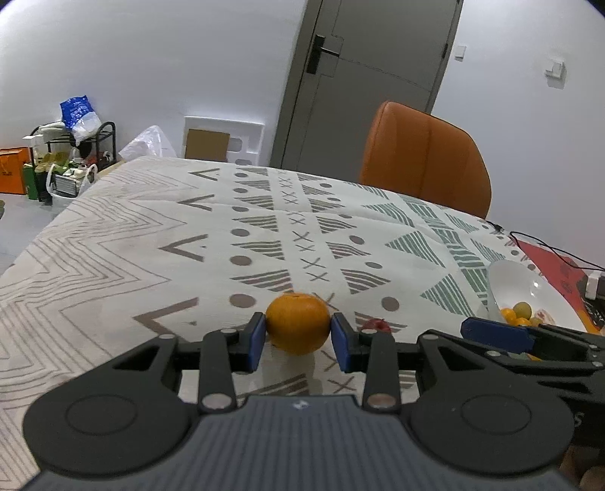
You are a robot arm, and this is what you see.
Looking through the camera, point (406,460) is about 40 mm away.
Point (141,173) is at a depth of 339 mm.
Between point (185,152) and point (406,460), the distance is 1699 mm.
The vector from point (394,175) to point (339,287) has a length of 522 mm.
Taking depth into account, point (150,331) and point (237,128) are 1518 mm apart.
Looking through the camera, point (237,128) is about 1455 mm away.
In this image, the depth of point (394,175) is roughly 660 mm.
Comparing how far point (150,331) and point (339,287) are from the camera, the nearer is point (150,331).
